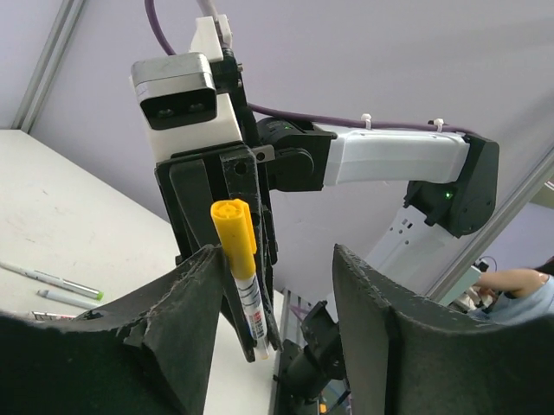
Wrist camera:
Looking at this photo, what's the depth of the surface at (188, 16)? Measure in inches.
27.7 in.

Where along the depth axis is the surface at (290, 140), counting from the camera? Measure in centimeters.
30.4 cm.

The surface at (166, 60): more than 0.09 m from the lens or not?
Yep.

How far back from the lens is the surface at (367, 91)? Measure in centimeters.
69.6 cm.

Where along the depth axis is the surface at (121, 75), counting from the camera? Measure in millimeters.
743 mm.

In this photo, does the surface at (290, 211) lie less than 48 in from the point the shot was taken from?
Yep.

